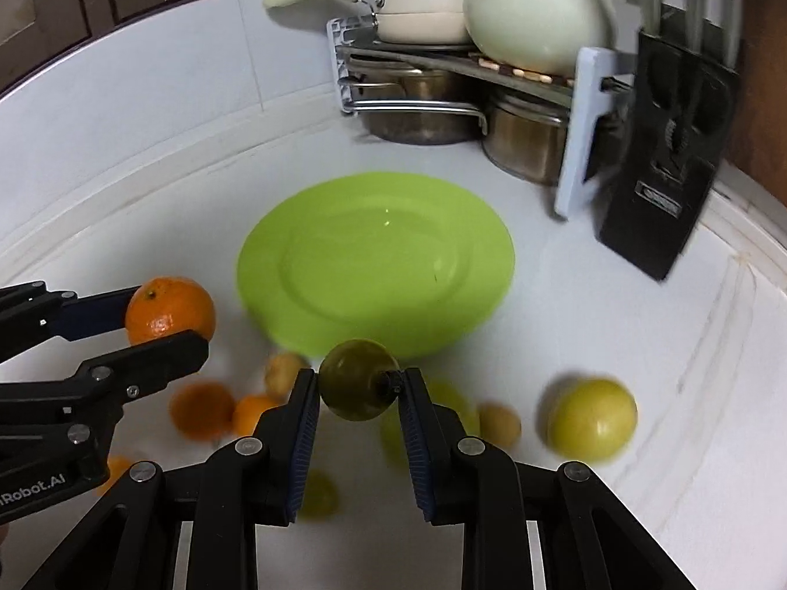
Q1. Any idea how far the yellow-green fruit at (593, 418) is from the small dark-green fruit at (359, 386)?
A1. 12.2 cm

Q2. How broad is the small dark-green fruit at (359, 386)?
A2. 2.3 cm

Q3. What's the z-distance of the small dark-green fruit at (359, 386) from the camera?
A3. 11.0 cm

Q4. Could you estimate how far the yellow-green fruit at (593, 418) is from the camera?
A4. 13.9 cm

